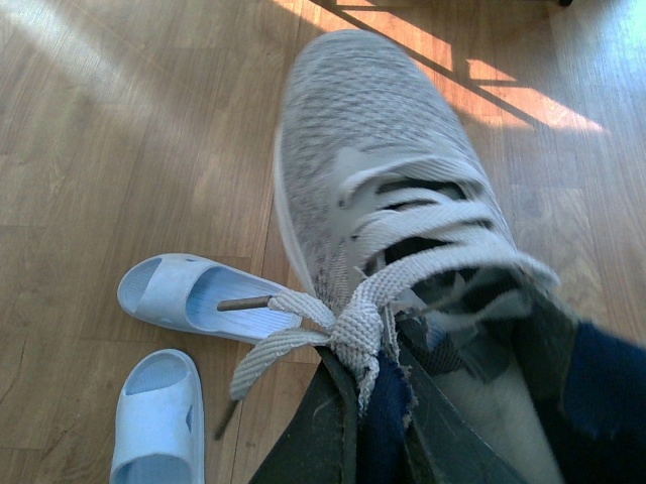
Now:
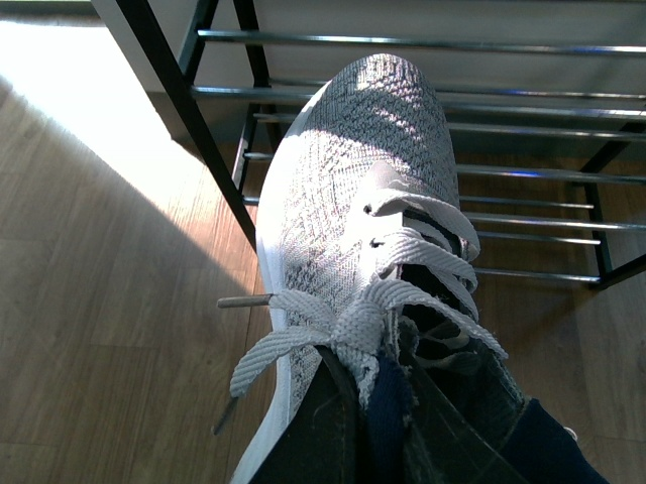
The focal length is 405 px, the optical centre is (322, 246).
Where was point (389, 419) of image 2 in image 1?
on the gripper
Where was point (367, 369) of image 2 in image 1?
on the gripper
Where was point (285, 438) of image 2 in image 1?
on the gripper
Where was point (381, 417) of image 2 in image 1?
on the gripper
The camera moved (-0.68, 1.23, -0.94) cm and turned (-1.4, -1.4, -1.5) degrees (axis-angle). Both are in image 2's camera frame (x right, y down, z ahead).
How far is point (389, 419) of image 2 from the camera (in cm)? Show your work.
In image 1: it moves with the camera, so can't triangulate
Depth by eye: about 6.6 cm
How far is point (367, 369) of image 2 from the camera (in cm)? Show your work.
In image 1: it moves with the camera, so can't triangulate
Depth by eye: about 7.5 cm
